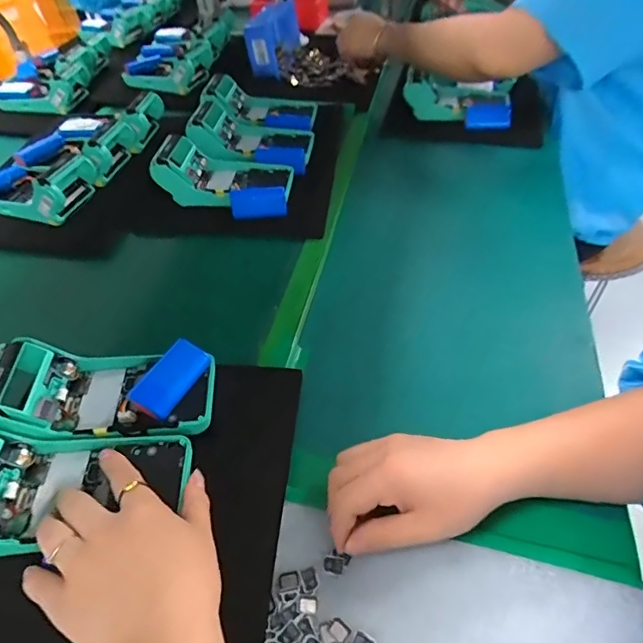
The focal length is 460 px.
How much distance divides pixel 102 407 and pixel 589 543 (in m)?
0.396

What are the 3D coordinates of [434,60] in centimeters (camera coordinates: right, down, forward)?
(17.2, -39.9, 69.7)

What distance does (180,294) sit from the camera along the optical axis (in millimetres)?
564

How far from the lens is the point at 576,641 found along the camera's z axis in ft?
0.941

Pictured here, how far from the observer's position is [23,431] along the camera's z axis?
1.129 feet

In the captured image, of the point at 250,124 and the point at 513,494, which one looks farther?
the point at 250,124

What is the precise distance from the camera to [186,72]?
796mm

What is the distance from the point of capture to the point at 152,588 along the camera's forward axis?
0.836 ft

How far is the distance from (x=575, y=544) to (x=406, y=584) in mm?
129

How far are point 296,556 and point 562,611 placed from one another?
0.593 ft

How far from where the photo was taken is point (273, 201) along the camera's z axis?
0.560m

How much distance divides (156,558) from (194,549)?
0.076 ft

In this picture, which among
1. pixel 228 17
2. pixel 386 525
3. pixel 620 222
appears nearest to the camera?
pixel 386 525

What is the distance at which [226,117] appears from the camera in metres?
0.668

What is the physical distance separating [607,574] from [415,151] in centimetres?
62.5

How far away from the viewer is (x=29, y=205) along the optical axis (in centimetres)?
57.3

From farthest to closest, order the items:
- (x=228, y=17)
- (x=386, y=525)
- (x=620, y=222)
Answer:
(x=228, y=17) → (x=620, y=222) → (x=386, y=525)

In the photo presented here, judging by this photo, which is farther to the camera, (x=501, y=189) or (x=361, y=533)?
(x=501, y=189)

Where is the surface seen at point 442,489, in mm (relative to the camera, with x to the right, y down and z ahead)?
(81, 113, 306)

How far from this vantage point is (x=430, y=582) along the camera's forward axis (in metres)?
0.315

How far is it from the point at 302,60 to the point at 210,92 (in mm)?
296

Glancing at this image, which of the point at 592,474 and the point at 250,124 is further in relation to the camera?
the point at 250,124

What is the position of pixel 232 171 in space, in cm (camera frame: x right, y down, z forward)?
(-12.2, -20.7, 62.7)
